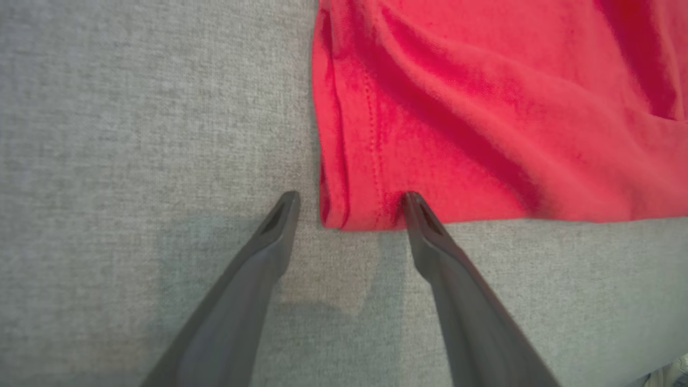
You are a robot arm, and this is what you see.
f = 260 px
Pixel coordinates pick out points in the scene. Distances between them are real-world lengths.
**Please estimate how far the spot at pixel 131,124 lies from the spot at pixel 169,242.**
Around 1.5in.

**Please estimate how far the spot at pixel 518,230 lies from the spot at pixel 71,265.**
Around 6.7in.

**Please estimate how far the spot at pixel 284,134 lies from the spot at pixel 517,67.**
Around 4.4in.

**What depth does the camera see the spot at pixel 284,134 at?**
Around 3.6in.

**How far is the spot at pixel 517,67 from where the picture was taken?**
Around 4.7in.

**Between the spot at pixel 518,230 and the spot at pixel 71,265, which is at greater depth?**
The spot at pixel 518,230.

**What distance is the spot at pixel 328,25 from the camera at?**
Around 3.8in.

